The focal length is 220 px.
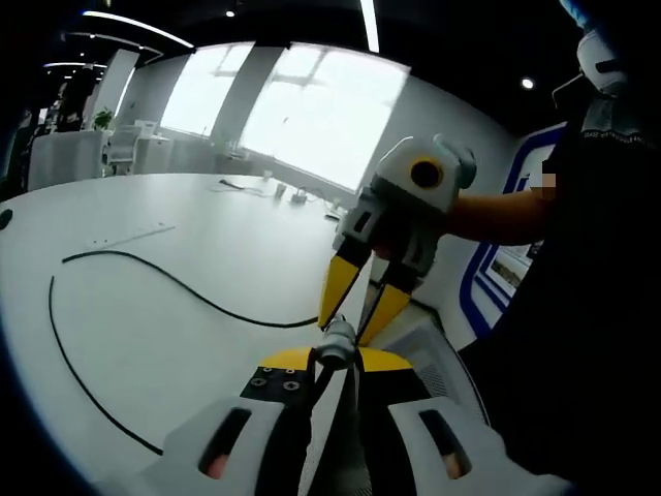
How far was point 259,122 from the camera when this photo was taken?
2.571 metres

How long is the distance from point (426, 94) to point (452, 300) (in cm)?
240.8

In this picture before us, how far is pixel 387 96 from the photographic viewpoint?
2064 millimetres

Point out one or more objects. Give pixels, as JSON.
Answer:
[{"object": "cable gland", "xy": [336, 339]}]

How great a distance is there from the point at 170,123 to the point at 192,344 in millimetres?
4864

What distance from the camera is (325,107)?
2.299 metres

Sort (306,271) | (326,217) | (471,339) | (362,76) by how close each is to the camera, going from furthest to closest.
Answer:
(362,76)
(471,339)
(326,217)
(306,271)

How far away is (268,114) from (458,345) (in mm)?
3601

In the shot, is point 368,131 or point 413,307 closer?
point 368,131

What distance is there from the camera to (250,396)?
64 mm

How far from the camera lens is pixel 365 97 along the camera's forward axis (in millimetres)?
2142

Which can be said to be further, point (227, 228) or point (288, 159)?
point (288, 159)

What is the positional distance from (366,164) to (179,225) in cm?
219.4

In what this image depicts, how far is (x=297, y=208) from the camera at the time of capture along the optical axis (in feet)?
4.395

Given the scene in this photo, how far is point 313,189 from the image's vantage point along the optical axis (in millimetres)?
2510

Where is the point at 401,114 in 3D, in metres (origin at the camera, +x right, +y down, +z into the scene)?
(0.762, -1.543, 2.048)

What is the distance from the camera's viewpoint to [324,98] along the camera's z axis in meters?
2.268

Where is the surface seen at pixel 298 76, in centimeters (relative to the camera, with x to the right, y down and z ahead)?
(-47.8, -236.7, 226.8)
